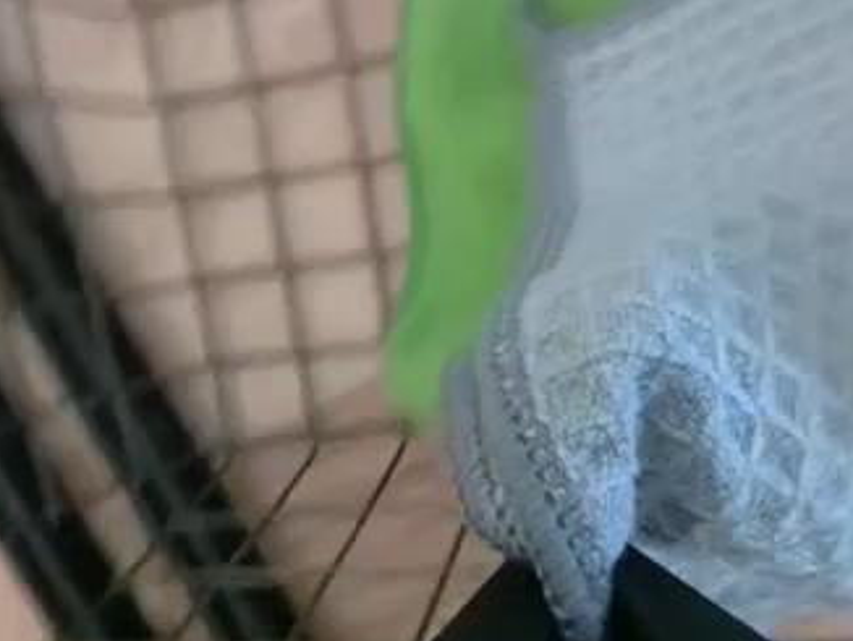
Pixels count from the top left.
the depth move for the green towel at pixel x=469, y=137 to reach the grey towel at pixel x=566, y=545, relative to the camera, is closer
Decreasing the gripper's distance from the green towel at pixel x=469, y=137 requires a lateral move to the left.
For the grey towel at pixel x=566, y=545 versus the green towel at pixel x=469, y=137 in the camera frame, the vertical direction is down.
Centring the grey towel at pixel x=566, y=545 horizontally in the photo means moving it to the left.
